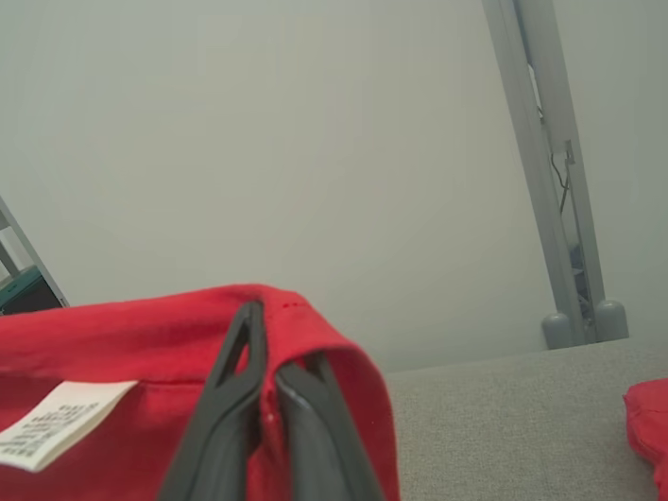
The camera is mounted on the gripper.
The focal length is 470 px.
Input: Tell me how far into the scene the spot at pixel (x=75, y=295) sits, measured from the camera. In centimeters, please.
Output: 97.1 centimetres
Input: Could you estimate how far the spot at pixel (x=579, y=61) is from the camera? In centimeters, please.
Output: 63.6 centimetres
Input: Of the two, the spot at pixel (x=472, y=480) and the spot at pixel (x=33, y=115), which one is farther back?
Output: the spot at pixel (x=33, y=115)
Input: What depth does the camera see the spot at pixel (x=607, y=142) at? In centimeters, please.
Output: 66.8 centimetres
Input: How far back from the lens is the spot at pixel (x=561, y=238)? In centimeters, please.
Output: 73.2 centimetres
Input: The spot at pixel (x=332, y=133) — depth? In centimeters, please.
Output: 72.4 centimetres
